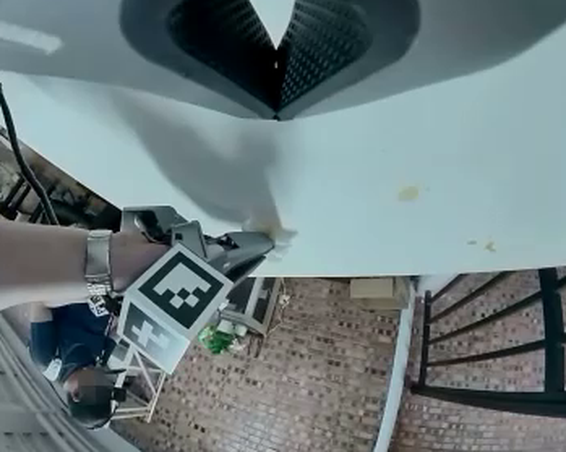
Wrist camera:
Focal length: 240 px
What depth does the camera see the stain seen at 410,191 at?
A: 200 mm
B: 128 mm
A
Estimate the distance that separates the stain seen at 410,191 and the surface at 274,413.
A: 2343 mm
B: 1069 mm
A
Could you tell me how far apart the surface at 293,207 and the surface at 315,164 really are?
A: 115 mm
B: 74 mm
B
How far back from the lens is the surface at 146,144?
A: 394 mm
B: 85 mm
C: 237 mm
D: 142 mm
C
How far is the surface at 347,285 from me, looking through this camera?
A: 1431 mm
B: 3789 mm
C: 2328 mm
C
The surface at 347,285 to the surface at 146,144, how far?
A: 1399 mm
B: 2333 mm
B
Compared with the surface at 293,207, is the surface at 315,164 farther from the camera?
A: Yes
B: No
B
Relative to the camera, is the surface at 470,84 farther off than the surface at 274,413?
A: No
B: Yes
A
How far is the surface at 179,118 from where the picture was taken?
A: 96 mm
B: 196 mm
B
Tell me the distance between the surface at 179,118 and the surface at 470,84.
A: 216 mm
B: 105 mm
A
